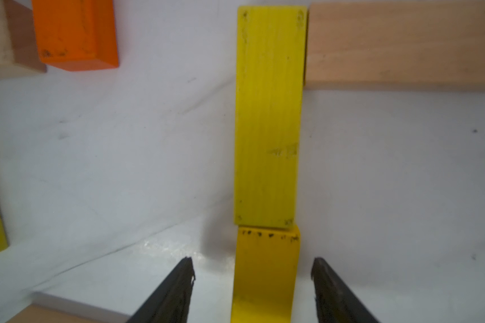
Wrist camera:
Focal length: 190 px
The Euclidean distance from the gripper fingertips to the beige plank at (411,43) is 11.6 centimeters.
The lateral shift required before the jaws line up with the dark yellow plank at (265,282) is 0.6 centimeters to the right.
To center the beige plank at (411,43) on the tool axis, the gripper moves 6.3 centimeters to the right and 9.4 centimeters up.
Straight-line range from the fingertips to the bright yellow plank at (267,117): 7.1 centimeters.
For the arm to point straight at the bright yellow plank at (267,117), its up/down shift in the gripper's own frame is 6.8 centimeters up.
